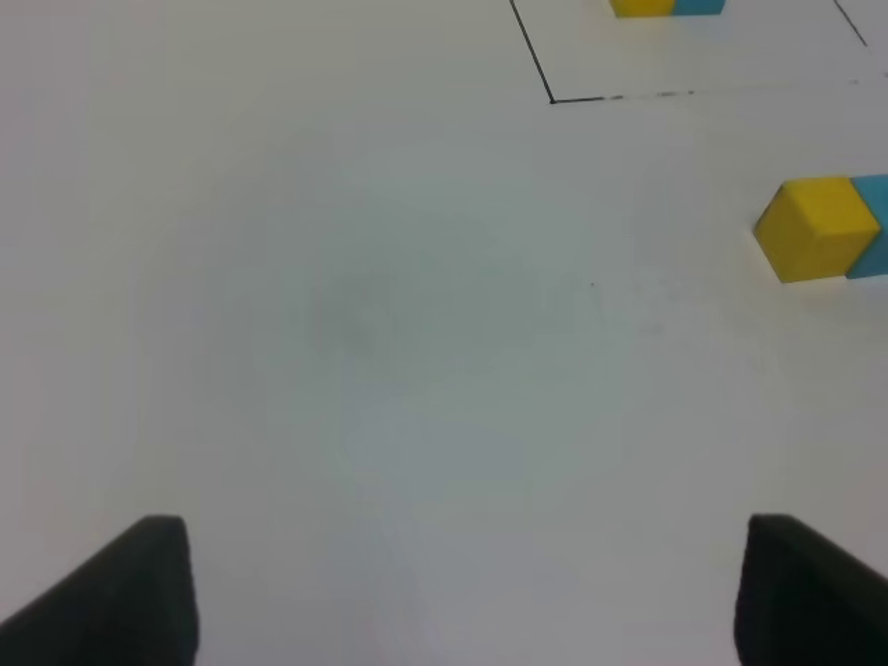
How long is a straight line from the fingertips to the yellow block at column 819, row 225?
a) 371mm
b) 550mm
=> a)
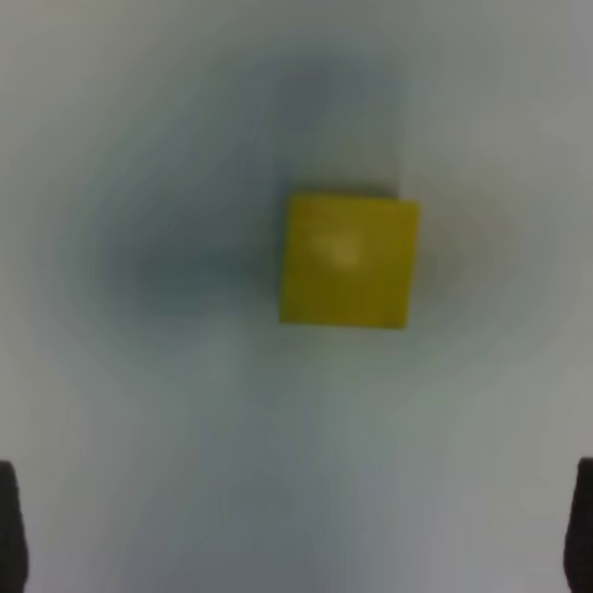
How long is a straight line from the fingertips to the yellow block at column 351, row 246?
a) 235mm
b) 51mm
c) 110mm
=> c)
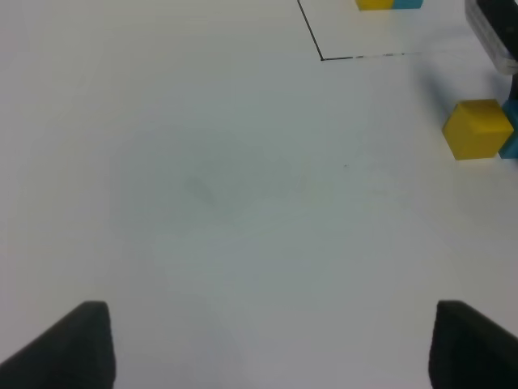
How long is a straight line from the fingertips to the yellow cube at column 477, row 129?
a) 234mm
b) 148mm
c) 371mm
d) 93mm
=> c)
